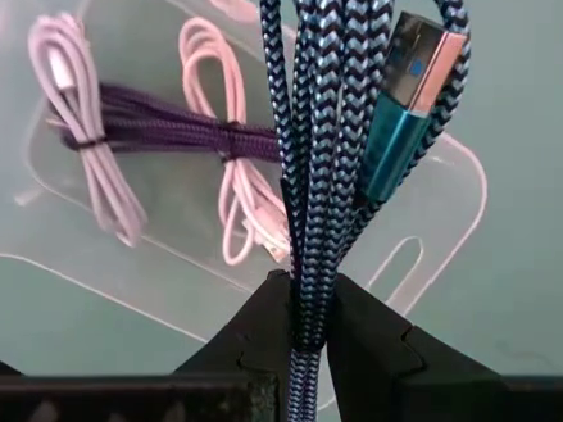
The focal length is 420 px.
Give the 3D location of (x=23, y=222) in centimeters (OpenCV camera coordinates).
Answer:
(-14.5, 0.7, 22.9)

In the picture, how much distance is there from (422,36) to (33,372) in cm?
28.7

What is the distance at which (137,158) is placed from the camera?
224 millimetres

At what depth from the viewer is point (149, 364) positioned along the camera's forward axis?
0.857ft

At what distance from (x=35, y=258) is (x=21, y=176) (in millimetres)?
48

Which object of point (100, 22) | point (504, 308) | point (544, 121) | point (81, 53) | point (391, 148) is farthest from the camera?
point (504, 308)

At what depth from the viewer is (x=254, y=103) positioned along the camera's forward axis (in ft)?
0.724

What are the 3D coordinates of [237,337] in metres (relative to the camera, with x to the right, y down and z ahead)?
(-0.007, 0.021, 0.068)

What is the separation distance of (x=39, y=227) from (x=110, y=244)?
0.041 metres

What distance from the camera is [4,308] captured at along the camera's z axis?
0.242 metres

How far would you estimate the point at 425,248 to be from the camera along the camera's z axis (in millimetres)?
255

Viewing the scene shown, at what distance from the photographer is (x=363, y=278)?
25.8cm

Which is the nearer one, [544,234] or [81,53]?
[81,53]

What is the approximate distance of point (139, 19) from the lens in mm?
204

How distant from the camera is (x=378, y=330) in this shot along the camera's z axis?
7.3cm

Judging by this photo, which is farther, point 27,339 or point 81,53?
point 27,339

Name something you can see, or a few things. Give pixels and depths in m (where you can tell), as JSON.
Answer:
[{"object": "braided strands", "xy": [308, 284]}, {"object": "teal plug", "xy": [408, 99], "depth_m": 0.080}]

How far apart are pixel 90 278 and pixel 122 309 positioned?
0.027 meters
